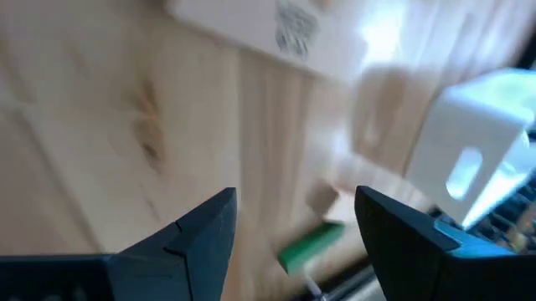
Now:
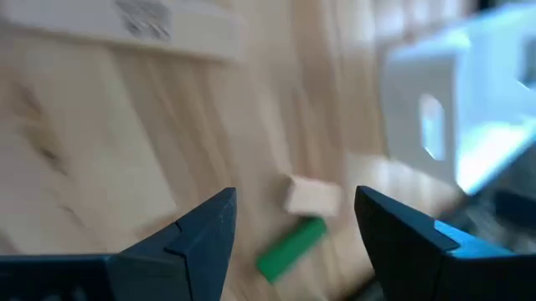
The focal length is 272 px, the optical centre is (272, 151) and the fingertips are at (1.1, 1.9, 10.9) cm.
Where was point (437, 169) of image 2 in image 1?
[449, 205]
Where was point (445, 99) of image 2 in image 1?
[491, 156]
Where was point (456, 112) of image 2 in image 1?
[496, 169]
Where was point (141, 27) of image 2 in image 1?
[289, 41]
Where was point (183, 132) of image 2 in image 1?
[271, 139]
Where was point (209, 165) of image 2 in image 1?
[279, 170]
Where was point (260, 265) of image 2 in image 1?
[281, 257]
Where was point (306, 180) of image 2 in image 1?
[342, 190]
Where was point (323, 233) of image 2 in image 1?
[340, 238]
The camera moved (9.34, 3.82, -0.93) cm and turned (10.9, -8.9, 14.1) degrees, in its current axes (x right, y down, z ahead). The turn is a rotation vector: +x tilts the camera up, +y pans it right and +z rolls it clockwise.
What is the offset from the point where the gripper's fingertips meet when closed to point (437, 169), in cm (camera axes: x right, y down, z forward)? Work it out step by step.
Match in image 1: (449, 205)
Lens distortion: small
Corrected for the turn = (449, 205) rotated by (-10.9, 8.9, -14.1) degrees = (543, 212)
Shift in x = 543 − 437 = 106 px
Pixels from centre = 543 − 272 = 271 px
Depth = (focal length × move right − pixels from centre × move ahead) ÷ shift = (272 × 9.34 − 271 × (-0.93)) ÷ 106 = (2540.48 − (-252.03)) ÷ 106 = 2792.51 ÷ 106 = 26.3 cm
Right of the camera ≈ 16.1 cm
Down from the camera ≈ 1.7 cm
From the fingertips = (right, down, depth) − fingertips = (16.1, 1.7, 26.3) − (1.1, 1.9, 10.9) = (15.0, -0.2, 15.4) cm
Would the fingertips close on that exact spot? no
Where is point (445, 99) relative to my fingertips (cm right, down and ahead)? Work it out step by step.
Match in image 1: (491, 156)
Lens distortion: small
Corrected for the turn = (491, 156) rotated by (-10.9, 8.9, -14.1) degrees = (572, 144)
Shift in x = 572 − 445 = 127 px
Pixels from centre = 572 − 272 = 300 px
Depth = (focal length × move right − pixels from centre × move ahead) ÷ shift = (272 × 9.34 − 300 × (-0.93)) ÷ 127 = (2540.48 − (-279)) ÷ 127 = 2819.48 ÷ 127 = 22.2 cm
Right of the camera ≈ 14.3 cm
Down from the camera ≈ -4.3 cm
From the fingertips = (right, down, depth) − fingertips = (14.3, -4.3, 22.2) − (1.1, 1.9, 10.9) = (13.2, -6.2, 11.3) cm
Would the fingertips close on that exact spot? no
